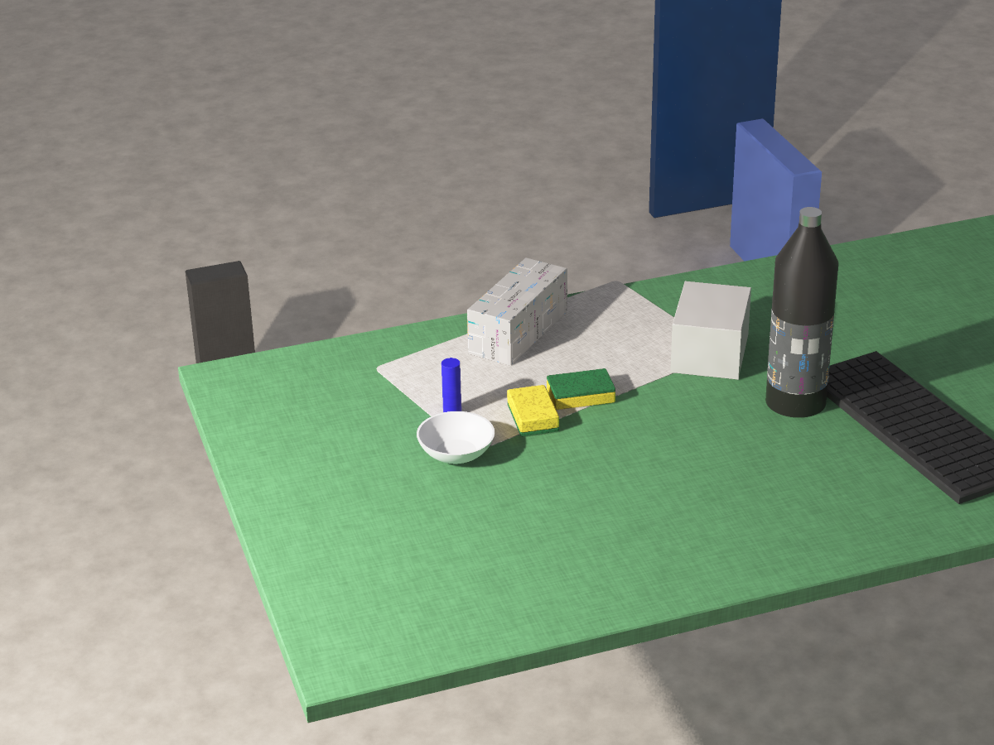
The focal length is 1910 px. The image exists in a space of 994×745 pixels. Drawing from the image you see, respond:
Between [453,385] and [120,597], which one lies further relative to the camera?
[120,597]

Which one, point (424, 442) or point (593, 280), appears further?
point (593, 280)

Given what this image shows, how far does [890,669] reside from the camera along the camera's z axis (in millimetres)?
3622

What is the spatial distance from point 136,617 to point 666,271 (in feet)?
5.870

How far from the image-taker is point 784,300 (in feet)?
8.745

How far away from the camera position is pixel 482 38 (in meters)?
6.278

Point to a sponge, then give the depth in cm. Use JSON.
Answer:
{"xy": [533, 410], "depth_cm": 272.9}

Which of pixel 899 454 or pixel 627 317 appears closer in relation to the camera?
pixel 899 454

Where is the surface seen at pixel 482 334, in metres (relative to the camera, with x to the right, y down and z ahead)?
(-0.022, -0.058, 2.880)

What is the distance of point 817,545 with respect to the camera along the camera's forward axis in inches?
98.41

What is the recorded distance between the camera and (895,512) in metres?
2.556

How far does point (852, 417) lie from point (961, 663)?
1078 millimetres

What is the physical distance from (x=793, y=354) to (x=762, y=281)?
1.340 ft

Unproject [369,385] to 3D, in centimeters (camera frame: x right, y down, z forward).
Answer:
(-19.1, 1.9, 284.6)

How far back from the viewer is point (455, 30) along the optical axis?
6.342 meters

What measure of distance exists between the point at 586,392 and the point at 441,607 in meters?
0.496

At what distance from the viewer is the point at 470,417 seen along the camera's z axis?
271.3cm

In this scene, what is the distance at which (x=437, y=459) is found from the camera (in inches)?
104.19
